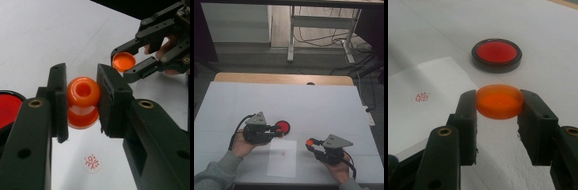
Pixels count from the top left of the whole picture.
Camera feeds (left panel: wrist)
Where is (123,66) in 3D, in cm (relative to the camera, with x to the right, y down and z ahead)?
(3.4, -3.5, 21.3)

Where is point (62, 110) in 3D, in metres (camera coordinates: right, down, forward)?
(-0.016, 0.007, 0.081)

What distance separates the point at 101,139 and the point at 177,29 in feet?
0.545

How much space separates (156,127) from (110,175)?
148 millimetres

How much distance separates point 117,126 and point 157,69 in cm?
14.5

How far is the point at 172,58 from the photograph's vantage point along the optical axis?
0.669 ft

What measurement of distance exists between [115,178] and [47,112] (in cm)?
15.5

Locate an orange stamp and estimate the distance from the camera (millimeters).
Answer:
(82, 102), 98 millimeters

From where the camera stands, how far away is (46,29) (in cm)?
32.5

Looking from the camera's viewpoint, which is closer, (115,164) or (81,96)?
(81,96)

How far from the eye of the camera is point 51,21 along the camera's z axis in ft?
1.140

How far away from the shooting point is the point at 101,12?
434mm

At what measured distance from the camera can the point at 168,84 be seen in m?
0.324

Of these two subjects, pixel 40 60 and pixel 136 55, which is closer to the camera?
pixel 40 60

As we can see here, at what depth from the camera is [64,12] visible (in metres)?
0.384

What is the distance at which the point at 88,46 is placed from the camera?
0.330 metres

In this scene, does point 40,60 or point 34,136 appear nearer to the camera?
point 34,136

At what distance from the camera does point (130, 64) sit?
21.5 centimetres
